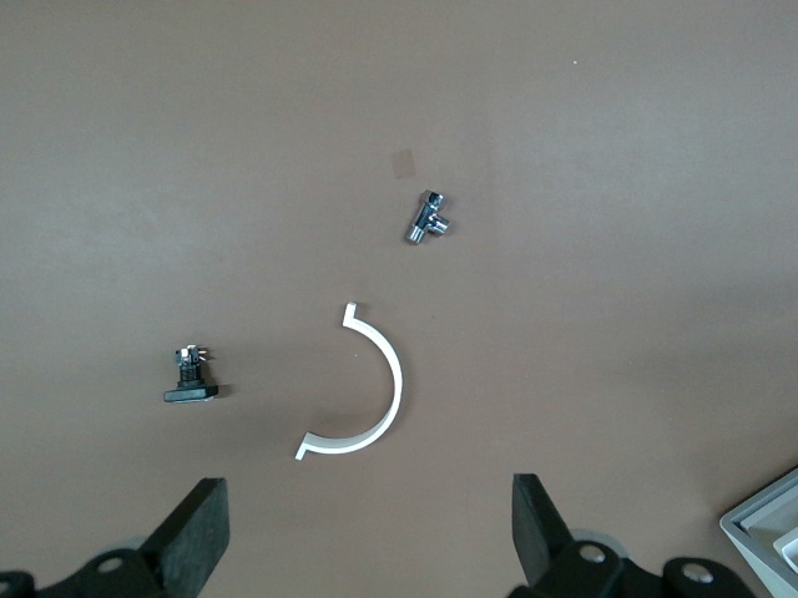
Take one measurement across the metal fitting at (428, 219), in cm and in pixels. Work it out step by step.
True size ≈ 3.6 cm
Endpoints: (416, 215), (447, 226)
Size in pixels = sqrt((447 - 416)^2 + (226 - 215)^2) = 33 px
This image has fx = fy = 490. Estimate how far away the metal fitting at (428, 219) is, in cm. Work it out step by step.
Distance = focal length * true size / size in pixels = 490 * 3.6 / 33 = 53.5 cm
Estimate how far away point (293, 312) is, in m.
0.56
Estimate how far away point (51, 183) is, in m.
0.55
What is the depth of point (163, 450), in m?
0.59
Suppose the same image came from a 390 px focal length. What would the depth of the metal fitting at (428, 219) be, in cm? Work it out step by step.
Distance = focal length * true size / size in pixels = 390 * 3.6 / 33 = 42.5 cm
